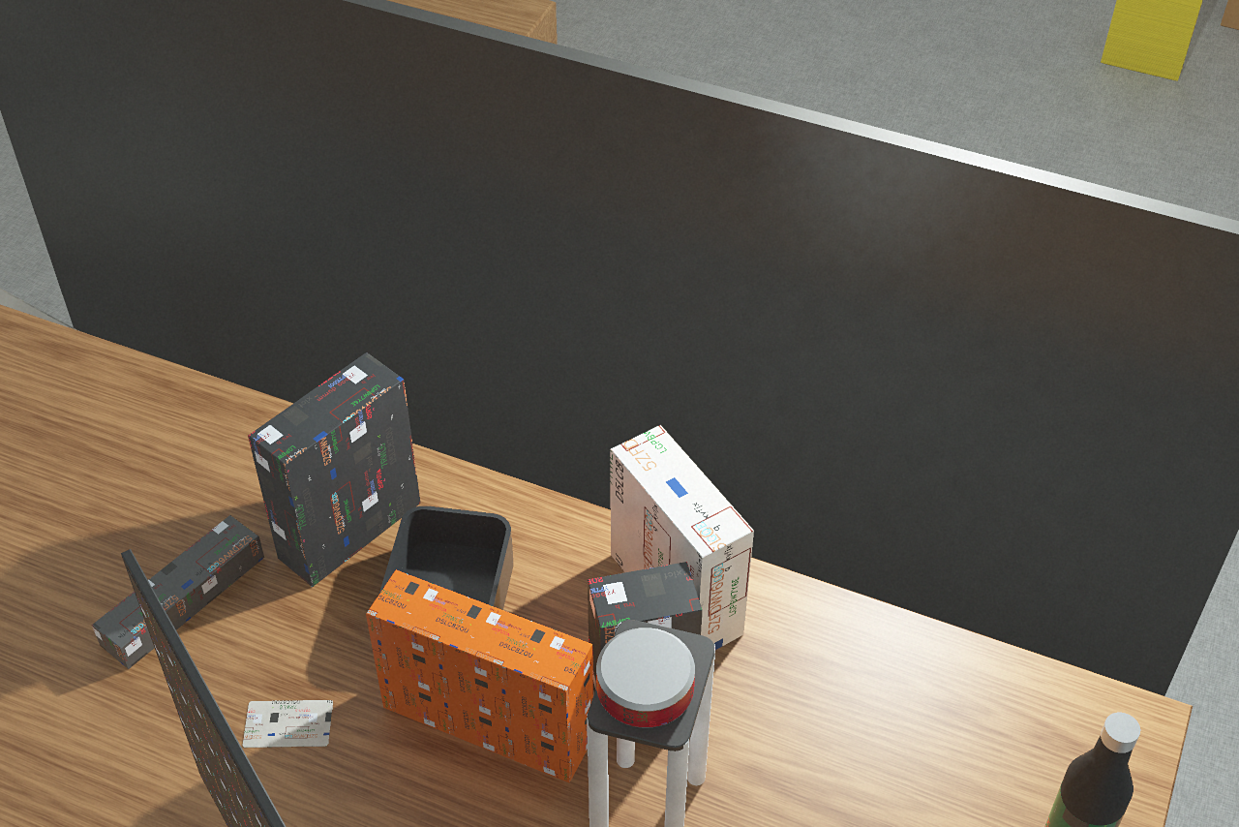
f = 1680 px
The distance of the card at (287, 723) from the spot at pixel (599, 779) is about 0.37 metres.
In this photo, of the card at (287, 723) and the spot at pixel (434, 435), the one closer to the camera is the card at (287, 723).
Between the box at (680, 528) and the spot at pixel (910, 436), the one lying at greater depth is the spot at pixel (910, 436).
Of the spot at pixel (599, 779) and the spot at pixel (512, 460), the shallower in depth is the spot at pixel (599, 779).
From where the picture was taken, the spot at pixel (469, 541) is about 1.85 metres away.
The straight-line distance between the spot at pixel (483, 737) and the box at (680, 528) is 0.29 metres.
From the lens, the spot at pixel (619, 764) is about 1.67 metres away.
